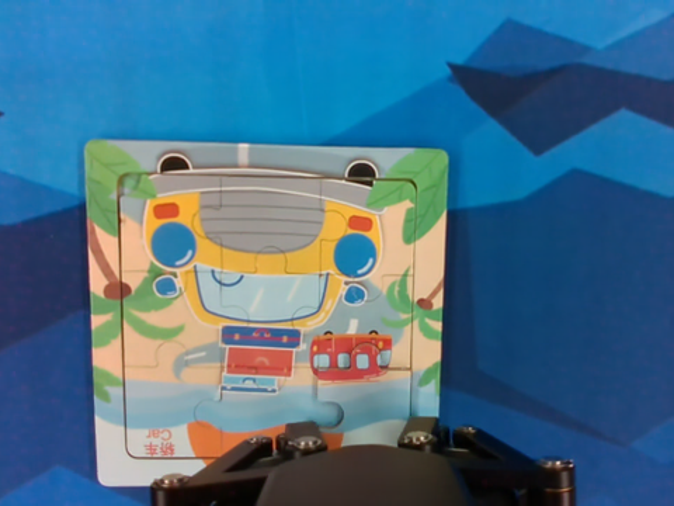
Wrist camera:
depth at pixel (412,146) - 26.7 centimeters.
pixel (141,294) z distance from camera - 27.0 centimeters.
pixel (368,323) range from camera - 27.2 centimeters.
